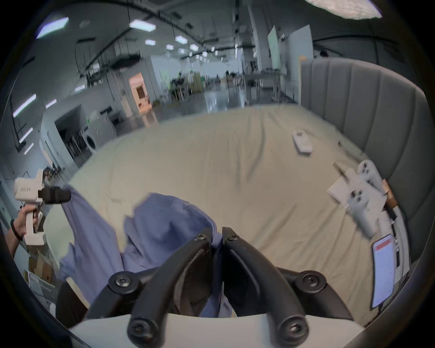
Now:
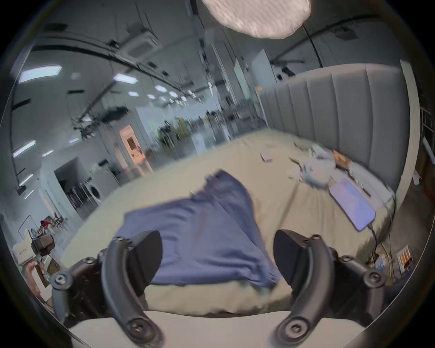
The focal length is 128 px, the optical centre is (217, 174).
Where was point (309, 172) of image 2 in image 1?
[363, 208]
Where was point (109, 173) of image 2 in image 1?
[108, 122]
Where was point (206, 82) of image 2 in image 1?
[233, 43]
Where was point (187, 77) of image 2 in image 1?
[212, 33]
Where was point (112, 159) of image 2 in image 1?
[118, 106]
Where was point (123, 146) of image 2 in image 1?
[131, 94]
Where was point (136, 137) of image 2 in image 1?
[146, 86]
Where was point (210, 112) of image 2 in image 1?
[230, 73]
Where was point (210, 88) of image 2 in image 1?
[235, 49]
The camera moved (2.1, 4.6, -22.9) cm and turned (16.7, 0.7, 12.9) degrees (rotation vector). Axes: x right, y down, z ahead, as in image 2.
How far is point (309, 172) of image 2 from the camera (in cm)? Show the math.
Same point in image 1: (363, 208)
Lens distortion: too large to triangulate
Estimated depth ≈ 36.3 cm
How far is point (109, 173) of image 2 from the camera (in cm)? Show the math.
Same point in image 1: (108, 122)
Lens distortion: too large to triangulate
Estimated depth ≈ 232.6 cm
